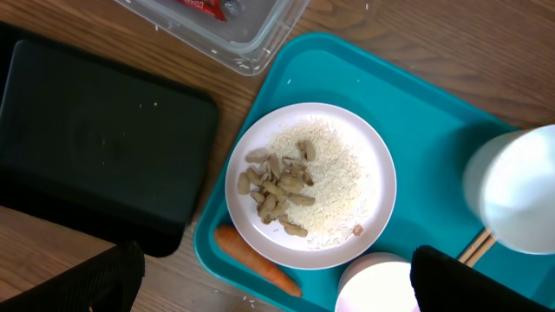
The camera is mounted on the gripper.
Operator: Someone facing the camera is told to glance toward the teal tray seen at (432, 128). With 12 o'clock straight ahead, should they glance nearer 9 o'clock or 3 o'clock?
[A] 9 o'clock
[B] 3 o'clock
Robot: A
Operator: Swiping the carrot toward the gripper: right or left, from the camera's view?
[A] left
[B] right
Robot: B
